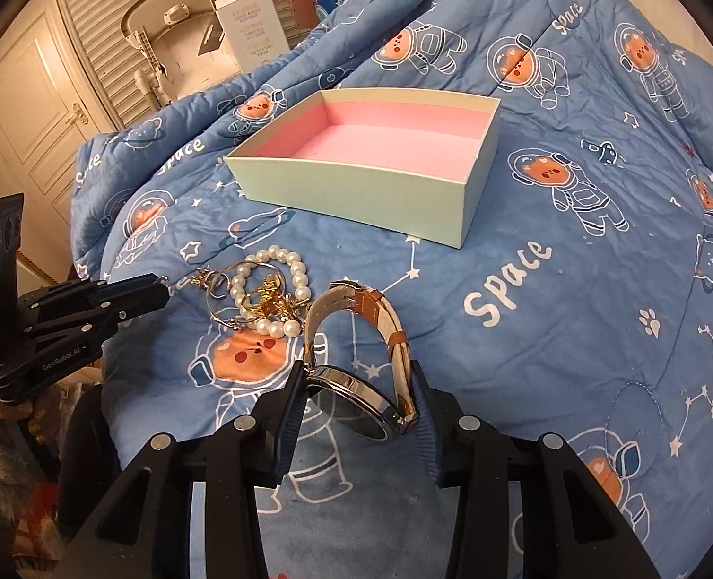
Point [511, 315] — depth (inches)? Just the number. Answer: 5
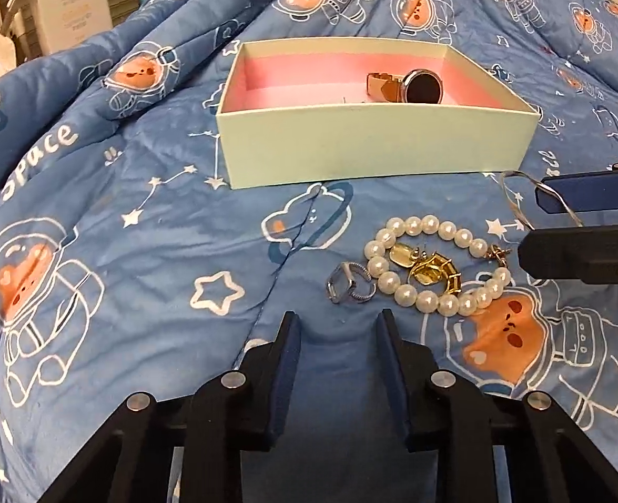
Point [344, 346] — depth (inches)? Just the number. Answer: 5
